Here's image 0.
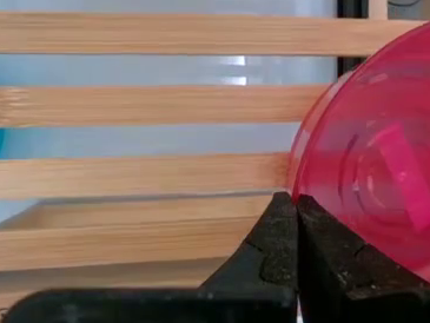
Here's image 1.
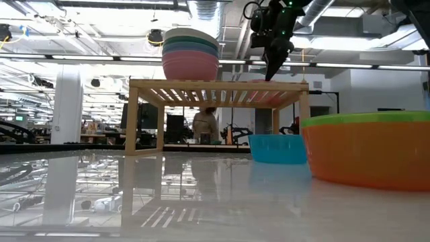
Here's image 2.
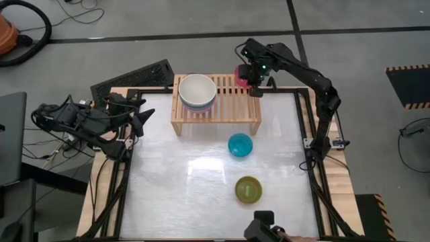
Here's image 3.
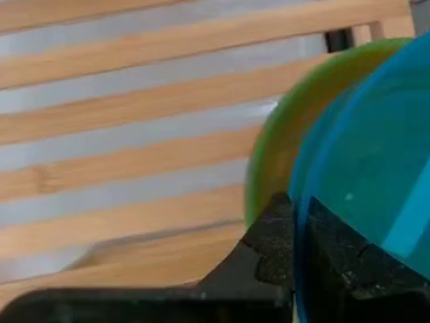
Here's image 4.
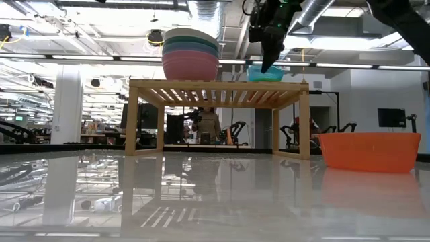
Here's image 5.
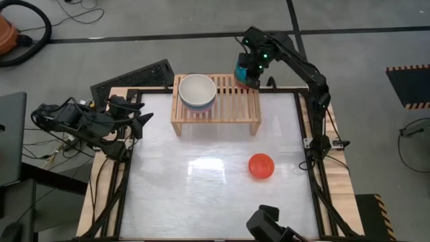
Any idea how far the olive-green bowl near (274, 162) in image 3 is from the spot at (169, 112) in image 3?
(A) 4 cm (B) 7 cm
B
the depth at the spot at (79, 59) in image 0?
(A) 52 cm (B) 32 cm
B
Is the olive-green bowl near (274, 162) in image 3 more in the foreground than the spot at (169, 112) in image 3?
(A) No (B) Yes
B
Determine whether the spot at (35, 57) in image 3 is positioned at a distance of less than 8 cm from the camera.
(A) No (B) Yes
A
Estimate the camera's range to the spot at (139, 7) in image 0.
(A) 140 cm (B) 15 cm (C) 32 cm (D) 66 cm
C
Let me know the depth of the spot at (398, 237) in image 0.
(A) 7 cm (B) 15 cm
B
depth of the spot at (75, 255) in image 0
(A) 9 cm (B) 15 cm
B
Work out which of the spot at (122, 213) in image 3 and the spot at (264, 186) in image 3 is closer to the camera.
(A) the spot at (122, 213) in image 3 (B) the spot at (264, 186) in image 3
B
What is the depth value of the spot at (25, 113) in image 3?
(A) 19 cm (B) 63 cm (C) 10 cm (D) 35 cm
A
